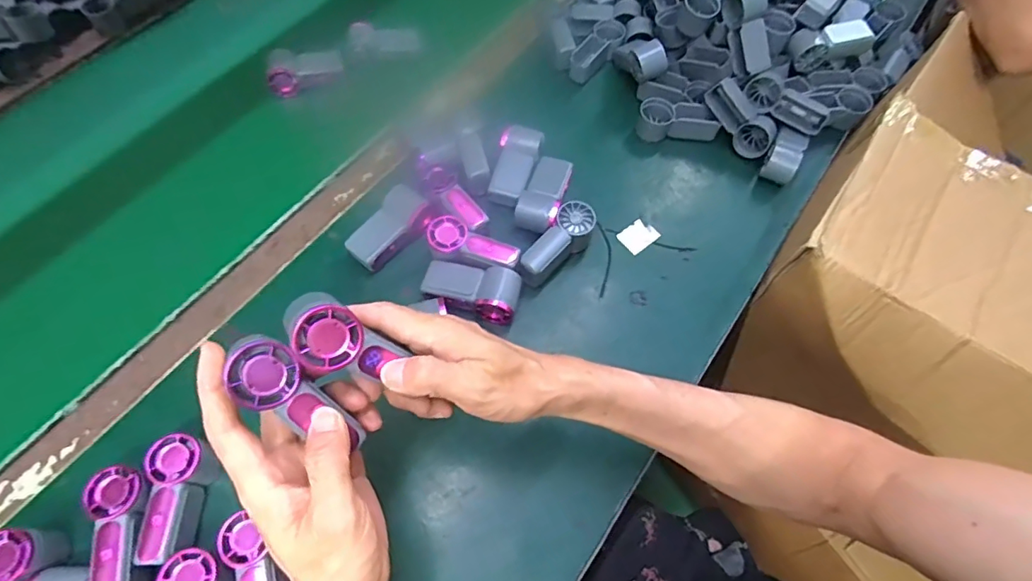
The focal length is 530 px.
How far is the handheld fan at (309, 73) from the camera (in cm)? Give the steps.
Edges: (266, 70), (342, 71)
True span ≈ 9.6 cm
Apparent span = √((342 - 266)² + (71 - 70)²) = 76 px
Distance = focal length × true span / apparent span = 530 × 9.6 / 76 = 66.9 cm
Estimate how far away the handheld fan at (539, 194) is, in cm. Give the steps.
Edges: (559, 159), (527, 230)
True span ≈ 8.3 cm
Apparent span = √((559 - 527)² + (230 - 159)²) = 78 px
Distance = focal length × true span / apparent span = 530 × 8.3 / 78 = 56.4 cm
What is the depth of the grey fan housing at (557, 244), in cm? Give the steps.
Edges: (591, 207), (526, 285)
True span ≈ 10.2 cm
Apparent span = √((591 - 526)² + (285 - 207)²) = 102 px
Distance = focal length × true span / apparent span = 530 × 10.2 / 102 = 53.0 cm
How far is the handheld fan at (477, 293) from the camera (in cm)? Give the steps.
Edges: (427, 269), (518, 305)
True span ≈ 9.5 cm
Apparent span = √((518 - 427)² + (305 - 269)²) = 98 px
Distance = focal length × true span / apparent span = 530 × 9.5 / 98 = 51.4 cm
